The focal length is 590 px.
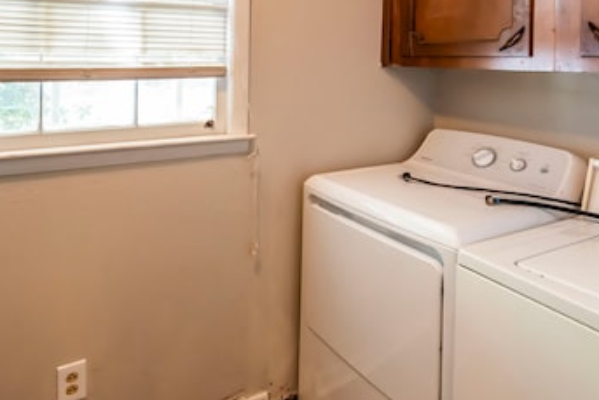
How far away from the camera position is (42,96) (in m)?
1.60

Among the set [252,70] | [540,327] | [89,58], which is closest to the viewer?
[540,327]

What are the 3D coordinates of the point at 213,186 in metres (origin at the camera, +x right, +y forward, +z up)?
(-0.28, 1.89, 0.05)

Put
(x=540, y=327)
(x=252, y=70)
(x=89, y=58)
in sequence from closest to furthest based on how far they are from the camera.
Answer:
(x=540, y=327) < (x=89, y=58) < (x=252, y=70)

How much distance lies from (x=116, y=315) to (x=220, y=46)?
89 centimetres

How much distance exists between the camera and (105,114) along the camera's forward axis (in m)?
1.71

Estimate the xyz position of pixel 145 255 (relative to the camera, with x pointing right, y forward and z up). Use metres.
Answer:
(-0.47, 1.79, -0.17)

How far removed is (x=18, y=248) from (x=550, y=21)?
5.11 ft

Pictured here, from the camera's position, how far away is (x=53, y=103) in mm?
1621

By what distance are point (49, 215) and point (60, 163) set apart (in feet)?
0.49

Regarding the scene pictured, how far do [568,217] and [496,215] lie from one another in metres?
0.26

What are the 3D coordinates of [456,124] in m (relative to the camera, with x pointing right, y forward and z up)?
(0.61, 2.33, 0.30)

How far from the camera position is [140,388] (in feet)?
6.06

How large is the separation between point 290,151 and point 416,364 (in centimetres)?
85

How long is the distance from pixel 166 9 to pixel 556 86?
127cm

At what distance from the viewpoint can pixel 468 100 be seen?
2276 millimetres

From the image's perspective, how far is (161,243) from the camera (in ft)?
5.95

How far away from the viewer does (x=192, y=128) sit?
1.86 m

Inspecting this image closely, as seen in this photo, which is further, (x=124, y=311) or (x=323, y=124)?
(x=323, y=124)

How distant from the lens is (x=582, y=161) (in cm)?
182

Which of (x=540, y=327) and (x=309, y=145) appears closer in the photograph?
(x=540, y=327)

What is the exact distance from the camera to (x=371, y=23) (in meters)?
2.15

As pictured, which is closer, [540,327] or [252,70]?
[540,327]
